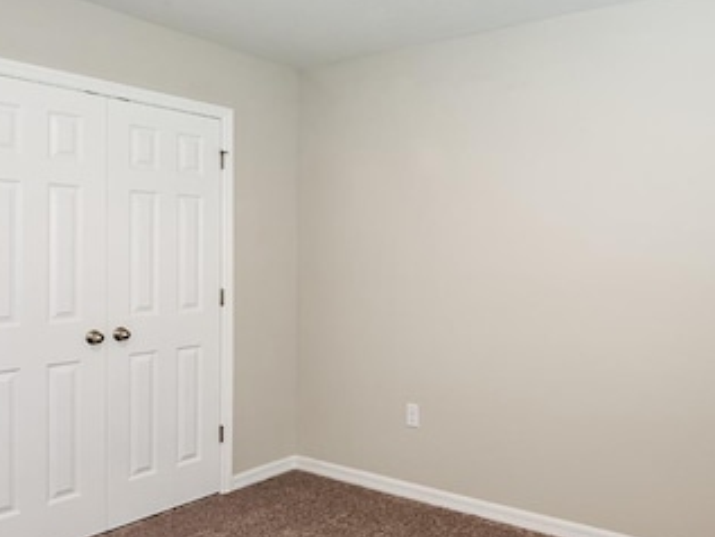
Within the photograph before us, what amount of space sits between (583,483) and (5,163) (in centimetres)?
290

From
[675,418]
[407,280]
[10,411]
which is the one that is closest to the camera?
[675,418]

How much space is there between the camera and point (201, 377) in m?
3.81

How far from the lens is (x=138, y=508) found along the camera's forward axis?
139 inches

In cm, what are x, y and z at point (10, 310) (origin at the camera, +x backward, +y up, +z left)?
(-312, -18, 144)

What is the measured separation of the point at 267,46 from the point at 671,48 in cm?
215

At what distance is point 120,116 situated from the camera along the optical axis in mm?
3442

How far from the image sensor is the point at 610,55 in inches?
112

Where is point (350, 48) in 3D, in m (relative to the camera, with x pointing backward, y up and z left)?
(-3.74, 1.22, 0.01)

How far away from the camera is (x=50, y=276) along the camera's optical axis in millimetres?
3233

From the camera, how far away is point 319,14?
3.23 meters

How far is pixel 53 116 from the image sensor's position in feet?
10.6

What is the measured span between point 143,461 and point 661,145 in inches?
116

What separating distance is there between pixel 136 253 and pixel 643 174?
2.49m

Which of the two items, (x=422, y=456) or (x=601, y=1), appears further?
(x=422, y=456)

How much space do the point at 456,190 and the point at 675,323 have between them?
4.34 feet

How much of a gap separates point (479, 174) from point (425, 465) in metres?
1.61

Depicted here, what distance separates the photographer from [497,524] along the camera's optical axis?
10.6 feet

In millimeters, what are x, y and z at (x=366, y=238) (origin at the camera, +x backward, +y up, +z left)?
(-3885, 177, -77)

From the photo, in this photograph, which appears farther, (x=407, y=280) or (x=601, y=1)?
(x=407, y=280)

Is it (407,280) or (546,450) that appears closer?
(546,450)

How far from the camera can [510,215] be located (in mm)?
3212

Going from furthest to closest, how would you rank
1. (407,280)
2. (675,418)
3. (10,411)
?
(407,280), (10,411), (675,418)
